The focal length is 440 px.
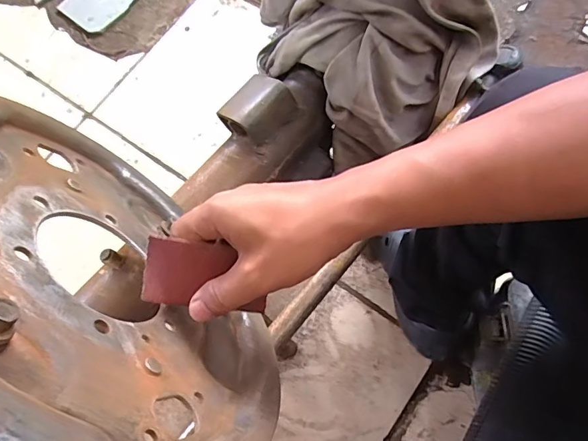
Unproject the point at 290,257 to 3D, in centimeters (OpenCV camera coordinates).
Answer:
(-0.2, 2.2, 25.9)

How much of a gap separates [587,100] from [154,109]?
80.0 cm

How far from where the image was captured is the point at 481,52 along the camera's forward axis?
0.439 meters

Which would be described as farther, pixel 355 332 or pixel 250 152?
pixel 355 332

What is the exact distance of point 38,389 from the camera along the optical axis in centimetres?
19.5

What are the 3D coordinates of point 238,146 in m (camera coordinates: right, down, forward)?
(-0.059, -0.078, 0.468)

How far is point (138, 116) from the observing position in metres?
0.881

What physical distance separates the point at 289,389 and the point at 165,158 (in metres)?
0.478

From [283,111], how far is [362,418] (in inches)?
18.94

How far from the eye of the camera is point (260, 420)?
0.913ft

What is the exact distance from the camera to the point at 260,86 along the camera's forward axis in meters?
0.467

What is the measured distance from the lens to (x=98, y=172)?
379mm

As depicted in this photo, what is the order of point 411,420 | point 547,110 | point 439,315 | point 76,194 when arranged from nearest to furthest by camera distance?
point 547,110 → point 76,194 → point 439,315 → point 411,420

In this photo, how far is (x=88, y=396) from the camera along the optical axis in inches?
8.25

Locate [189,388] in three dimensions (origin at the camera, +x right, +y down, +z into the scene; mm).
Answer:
(-63, 101, 269)

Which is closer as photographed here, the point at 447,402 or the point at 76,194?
the point at 76,194

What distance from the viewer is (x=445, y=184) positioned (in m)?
0.248

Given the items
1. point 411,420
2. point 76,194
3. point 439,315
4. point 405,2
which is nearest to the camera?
point 76,194

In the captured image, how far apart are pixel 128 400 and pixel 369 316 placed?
21.26 inches

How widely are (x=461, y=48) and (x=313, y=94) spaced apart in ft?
0.521

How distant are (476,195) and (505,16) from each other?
2.426ft

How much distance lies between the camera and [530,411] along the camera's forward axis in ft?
1.495

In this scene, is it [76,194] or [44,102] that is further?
[44,102]
